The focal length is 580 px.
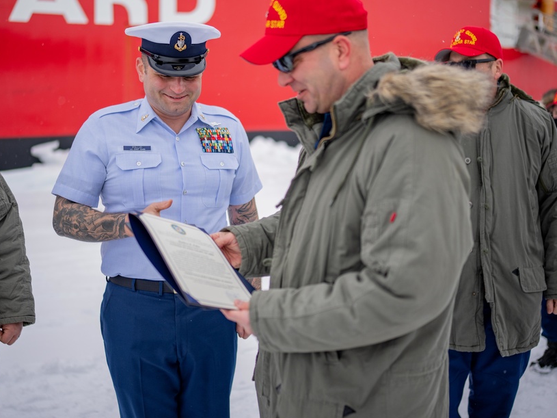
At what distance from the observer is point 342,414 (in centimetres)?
139

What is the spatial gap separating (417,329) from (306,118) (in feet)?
2.08

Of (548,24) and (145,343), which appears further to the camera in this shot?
(548,24)

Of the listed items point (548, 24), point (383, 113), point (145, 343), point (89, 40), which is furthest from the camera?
point (548, 24)

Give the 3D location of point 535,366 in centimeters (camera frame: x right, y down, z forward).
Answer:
(180, 110, 408)

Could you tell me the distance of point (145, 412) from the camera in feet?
7.50

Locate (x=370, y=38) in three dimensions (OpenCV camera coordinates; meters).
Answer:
(1.31, -2.41, 8.23)

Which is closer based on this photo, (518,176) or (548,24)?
(518,176)

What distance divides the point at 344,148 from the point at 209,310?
114 cm

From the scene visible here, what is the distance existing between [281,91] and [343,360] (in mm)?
7112

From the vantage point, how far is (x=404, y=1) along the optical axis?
8.46 m

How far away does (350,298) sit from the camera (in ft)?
3.97

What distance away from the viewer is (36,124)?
699 centimetres

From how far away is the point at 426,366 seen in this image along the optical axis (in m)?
1.40

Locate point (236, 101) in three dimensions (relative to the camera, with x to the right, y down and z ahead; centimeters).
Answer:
(-58, -149, 806)

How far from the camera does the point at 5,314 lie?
2.13 m

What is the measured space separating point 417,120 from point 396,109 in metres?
0.06

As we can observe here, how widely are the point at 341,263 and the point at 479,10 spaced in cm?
903

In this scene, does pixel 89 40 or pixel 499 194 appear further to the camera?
pixel 89 40

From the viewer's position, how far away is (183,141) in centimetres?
240

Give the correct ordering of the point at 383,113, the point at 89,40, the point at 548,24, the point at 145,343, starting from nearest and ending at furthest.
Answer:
the point at 383,113 → the point at 145,343 → the point at 89,40 → the point at 548,24

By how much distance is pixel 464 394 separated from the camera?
380 centimetres

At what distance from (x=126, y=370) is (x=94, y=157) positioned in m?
0.84
